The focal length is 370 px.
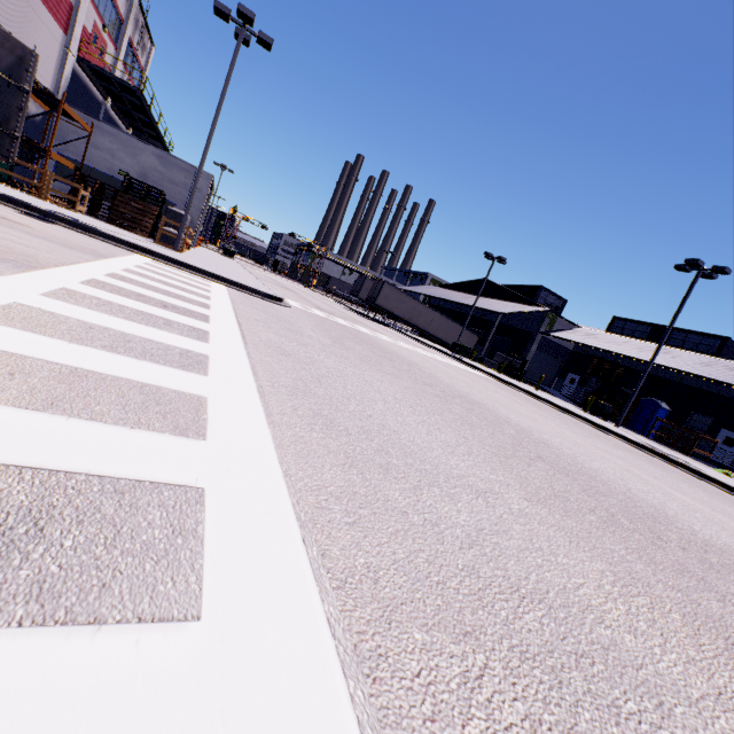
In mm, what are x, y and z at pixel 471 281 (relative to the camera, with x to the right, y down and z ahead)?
(14753, -12012, 51594)

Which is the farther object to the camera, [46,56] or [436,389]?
[46,56]

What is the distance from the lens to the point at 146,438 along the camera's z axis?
2.33m

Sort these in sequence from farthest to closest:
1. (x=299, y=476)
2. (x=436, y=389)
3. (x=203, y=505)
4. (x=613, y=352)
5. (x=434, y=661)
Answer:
(x=613, y=352)
(x=436, y=389)
(x=299, y=476)
(x=203, y=505)
(x=434, y=661)

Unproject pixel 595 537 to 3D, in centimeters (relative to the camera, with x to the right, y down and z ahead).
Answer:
(236, 176, 379)

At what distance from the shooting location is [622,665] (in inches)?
80.4

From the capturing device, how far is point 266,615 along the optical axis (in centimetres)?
149

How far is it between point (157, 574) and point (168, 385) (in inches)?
81.8

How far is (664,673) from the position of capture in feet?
6.95

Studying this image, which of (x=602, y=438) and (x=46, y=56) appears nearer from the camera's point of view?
(x=602, y=438)

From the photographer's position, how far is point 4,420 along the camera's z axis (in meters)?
1.98

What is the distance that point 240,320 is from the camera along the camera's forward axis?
780 cm

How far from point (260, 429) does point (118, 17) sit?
35.6 metres

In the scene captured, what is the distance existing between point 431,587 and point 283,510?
942 millimetres

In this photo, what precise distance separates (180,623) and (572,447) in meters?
9.70

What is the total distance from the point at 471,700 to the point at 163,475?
1825 mm

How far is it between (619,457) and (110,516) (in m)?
12.9

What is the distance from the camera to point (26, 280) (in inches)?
179

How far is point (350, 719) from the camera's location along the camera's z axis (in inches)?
48.8

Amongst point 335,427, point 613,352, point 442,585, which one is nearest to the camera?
point 442,585

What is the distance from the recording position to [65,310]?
13.3ft

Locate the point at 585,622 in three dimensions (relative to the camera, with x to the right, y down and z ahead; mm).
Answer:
(1369, 1598, 2299)

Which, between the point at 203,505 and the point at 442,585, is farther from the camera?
the point at 442,585
